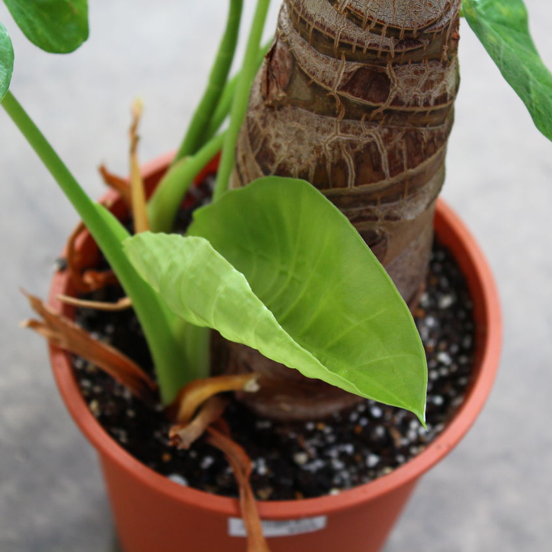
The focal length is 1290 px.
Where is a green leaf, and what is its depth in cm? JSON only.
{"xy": [290, 288], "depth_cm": 58.4}
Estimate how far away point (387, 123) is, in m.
0.583
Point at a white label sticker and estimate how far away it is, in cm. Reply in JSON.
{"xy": [280, 526], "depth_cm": 70.8}
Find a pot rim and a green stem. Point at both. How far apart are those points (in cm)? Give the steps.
Pot rim: pixel (353, 496), depth ≈ 69.5 cm
Green stem: pixel (115, 259), depth ≈ 65.3 cm
Offset across the image ≈ 17.8 cm
Depth offset = 69.5 − 65.3 = 4.2 cm
Distance = √(offset across the image² + depth offset²) = √(17.8² + 4.2²) = 18.3 cm
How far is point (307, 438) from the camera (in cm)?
78.4
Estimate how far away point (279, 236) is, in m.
0.592
